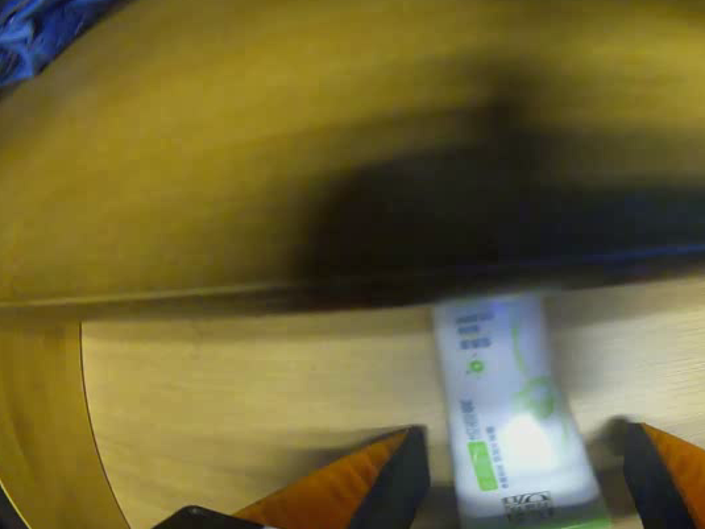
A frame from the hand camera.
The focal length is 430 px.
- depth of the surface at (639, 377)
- 5.2 in
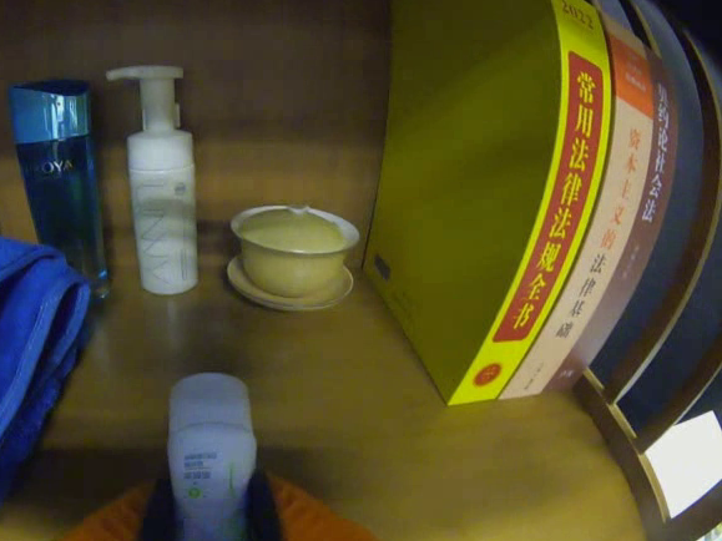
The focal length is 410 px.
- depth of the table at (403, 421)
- 8.2 in
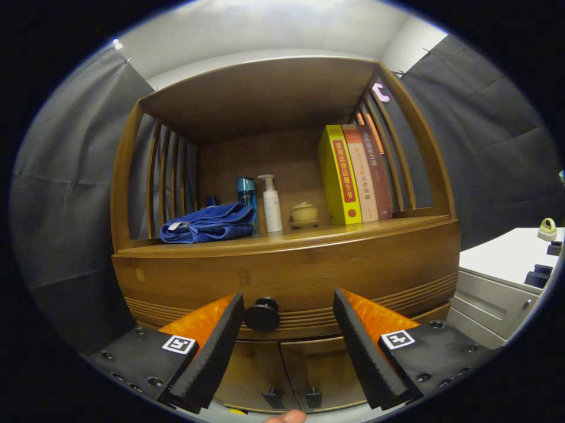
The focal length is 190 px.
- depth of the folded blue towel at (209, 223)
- 13.4 in
